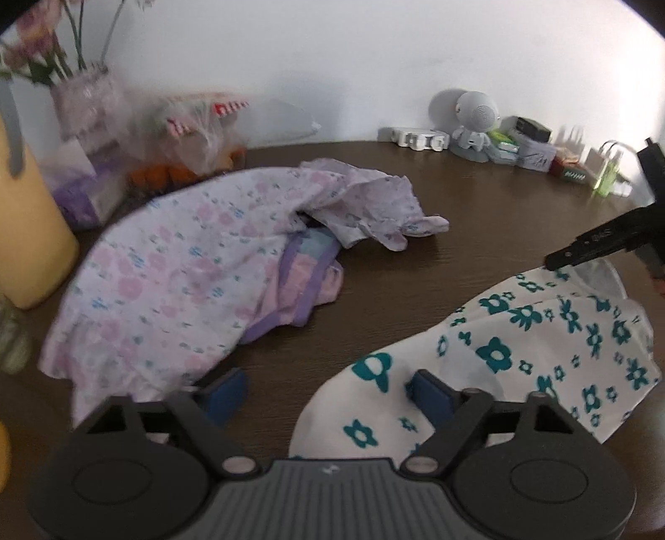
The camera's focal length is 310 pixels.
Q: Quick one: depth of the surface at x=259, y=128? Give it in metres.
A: approximately 0.430 m
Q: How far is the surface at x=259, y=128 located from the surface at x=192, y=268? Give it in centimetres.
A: approximately 28.3 cm
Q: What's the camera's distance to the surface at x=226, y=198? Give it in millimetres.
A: approximately 291 mm
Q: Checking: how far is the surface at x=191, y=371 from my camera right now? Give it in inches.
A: approximately 7.8 in
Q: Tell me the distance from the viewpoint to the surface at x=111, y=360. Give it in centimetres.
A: approximately 17.9 cm
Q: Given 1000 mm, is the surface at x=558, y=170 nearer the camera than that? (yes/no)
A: yes
